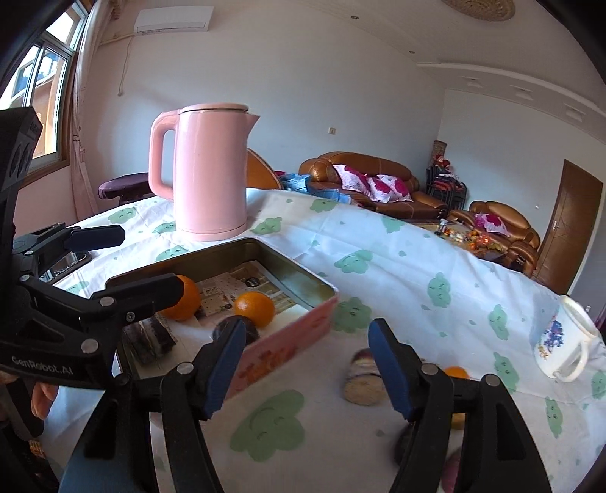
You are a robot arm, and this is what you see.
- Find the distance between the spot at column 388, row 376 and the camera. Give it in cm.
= 8.4
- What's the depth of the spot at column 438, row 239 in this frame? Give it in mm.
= 354
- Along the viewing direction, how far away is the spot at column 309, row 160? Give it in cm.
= 258.2
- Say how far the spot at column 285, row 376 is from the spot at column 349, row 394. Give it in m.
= 0.056
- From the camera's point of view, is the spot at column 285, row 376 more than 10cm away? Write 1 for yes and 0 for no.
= 1
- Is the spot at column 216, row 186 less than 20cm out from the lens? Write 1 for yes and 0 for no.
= 0
